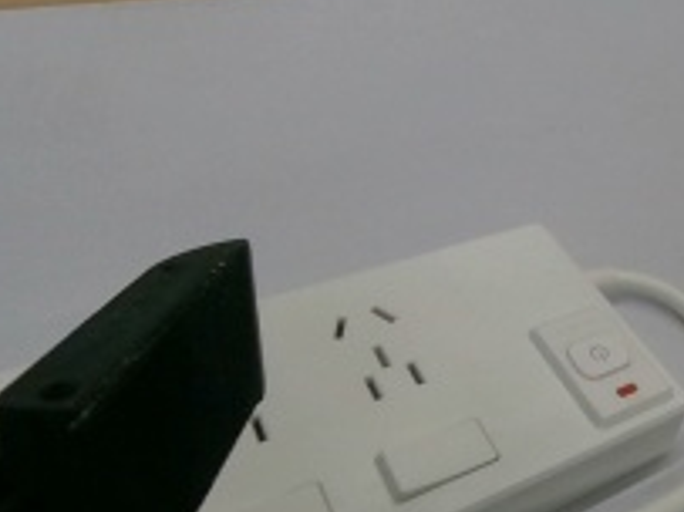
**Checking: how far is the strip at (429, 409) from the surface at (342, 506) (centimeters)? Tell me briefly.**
Roughly 3.5 cm.

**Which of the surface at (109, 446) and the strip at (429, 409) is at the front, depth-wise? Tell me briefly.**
The closer one is the surface at (109, 446).

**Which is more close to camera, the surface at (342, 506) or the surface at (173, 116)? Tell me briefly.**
It looks like the surface at (342, 506) is nearer.

